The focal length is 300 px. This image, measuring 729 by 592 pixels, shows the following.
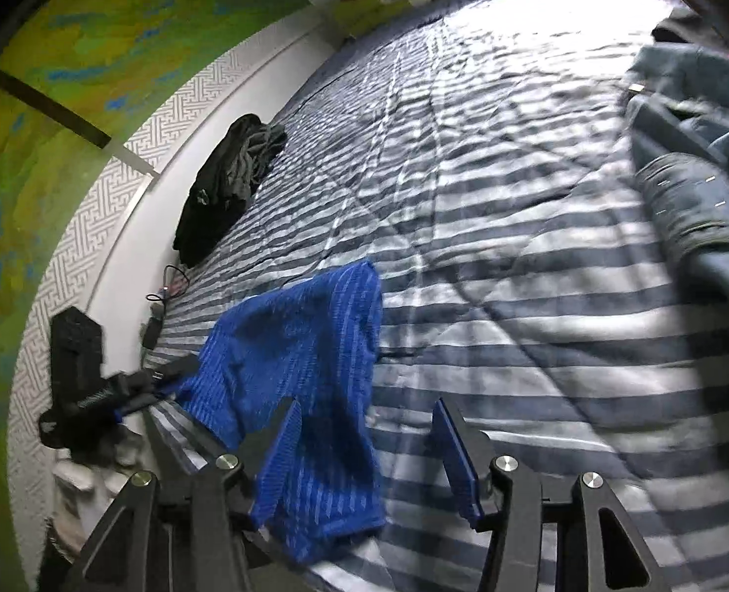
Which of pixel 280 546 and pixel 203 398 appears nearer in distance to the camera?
pixel 280 546

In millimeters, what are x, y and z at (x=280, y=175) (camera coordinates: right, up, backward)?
(-133, 197, -452)

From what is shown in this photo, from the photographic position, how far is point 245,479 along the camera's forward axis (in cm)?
6.7

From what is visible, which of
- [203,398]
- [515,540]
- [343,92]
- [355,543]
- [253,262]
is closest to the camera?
[515,540]

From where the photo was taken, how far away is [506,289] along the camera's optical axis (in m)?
0.13

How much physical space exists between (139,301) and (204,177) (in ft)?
1.55

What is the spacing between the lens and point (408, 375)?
0.14 m

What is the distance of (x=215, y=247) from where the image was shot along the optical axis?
1.746 ft

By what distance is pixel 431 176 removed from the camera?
0.665 ft

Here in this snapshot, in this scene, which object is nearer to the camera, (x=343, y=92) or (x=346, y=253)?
(x=346, y=253)

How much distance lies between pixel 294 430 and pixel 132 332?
807 mm

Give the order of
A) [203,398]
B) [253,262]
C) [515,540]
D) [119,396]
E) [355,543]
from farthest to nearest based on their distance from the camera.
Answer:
[253,262]
[203,398]
[119,396]
[355,543]
[515,540]

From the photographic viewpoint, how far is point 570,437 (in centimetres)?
8.3

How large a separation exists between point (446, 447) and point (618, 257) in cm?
10.8

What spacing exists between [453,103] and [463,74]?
7.0cm

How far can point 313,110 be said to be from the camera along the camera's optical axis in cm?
57.2

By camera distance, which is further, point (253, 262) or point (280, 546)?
point (253, 262)

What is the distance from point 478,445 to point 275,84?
1400 millimetres

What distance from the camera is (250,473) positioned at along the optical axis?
2.73 inches

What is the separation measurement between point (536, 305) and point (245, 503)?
5.05 inches

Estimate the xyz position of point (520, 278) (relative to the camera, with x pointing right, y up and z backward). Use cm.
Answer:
(7.1, 0.9, -12.7)

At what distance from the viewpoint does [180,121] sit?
2.304 feet

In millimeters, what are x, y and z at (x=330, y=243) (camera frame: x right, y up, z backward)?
(-28, 44, -249)
